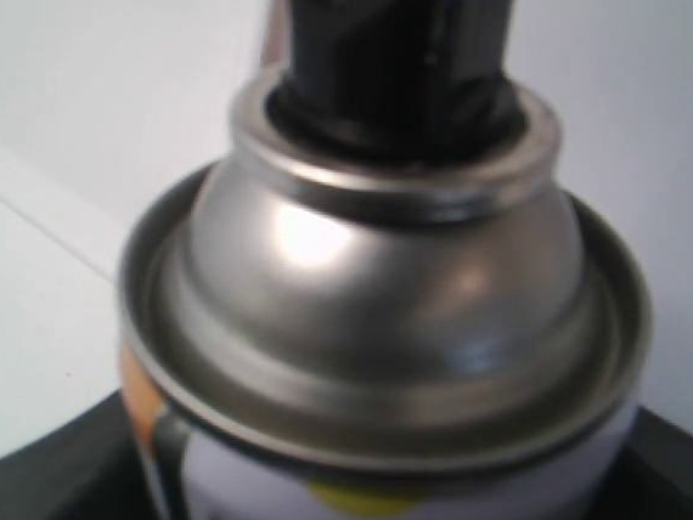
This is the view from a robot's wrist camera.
<question>Give me the range from the camera to point column 6, row 128.
(A) 18.2 centimetres
(B) 27.7 centimetres</question>
<answer>B</answer>
<question>is point column 44, row 26 more distant from the lens than point column 97, row 442
(A) Yes
(B) No</question>
<answer>A</answer>
<question>Which of point column 48, row 472 and point column 597, row 128 is at the greater distance from the camera?
(A) point column 597, row 128
(B) point column 48, row 472</question>
<answer>A</answer>
<question>What's the camera depth reading for point column 686, row 395?
(A) 6.6 centimetres
(B) 13.9 centimetres</question>
<answer>B</answer>
<question>How far does point column 61, row 106 lie from the point of view of this shot?
(A) 46.1 centimetres
(B) 84.7 centimetres
(C) 13.6 centimetres
(D) 25.0 centimetres</question>
<answer>D</answer>
